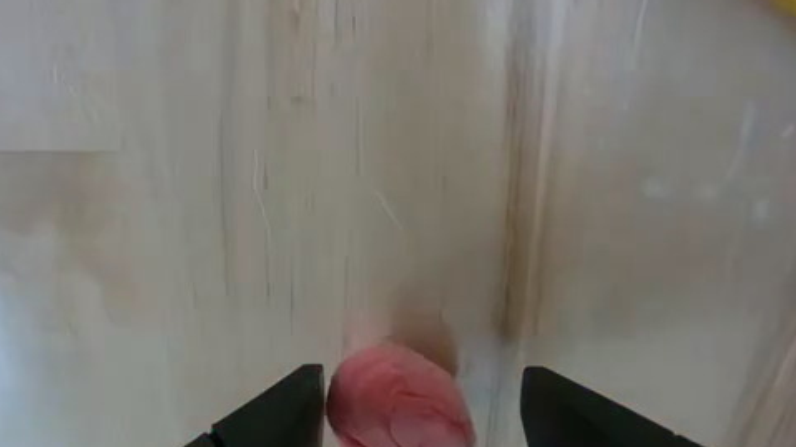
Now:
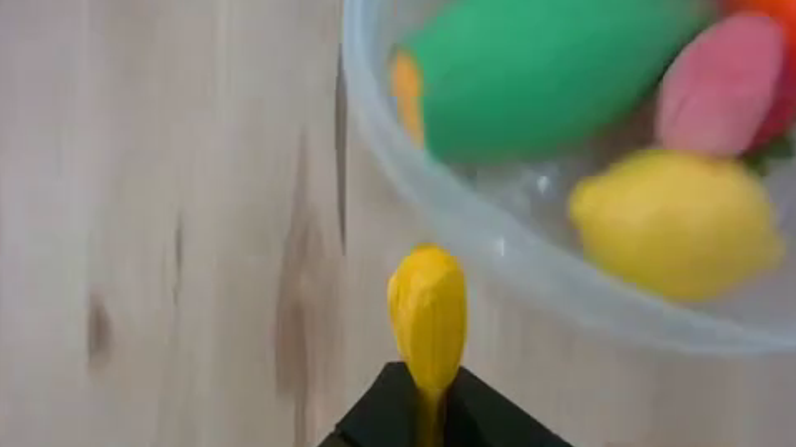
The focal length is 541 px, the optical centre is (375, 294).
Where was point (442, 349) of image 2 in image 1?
moved
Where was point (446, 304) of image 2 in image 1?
moved
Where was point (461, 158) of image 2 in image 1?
out of view
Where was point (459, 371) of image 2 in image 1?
on the gripper
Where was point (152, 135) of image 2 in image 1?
out of view
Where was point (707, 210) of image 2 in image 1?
out of view
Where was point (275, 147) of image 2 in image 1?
out of view
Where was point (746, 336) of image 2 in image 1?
out of view
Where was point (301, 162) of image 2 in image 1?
out of view
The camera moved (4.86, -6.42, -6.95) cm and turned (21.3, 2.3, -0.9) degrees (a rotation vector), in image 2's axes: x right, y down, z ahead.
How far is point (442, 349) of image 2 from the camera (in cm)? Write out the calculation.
Same point in image 1: it moved, so can't triangulate
Depth ≈ 9.6 cm
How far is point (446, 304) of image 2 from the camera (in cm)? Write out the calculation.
Same point in image 1: it moved, so can't triangulate
Depth ≈ 9.7 cm
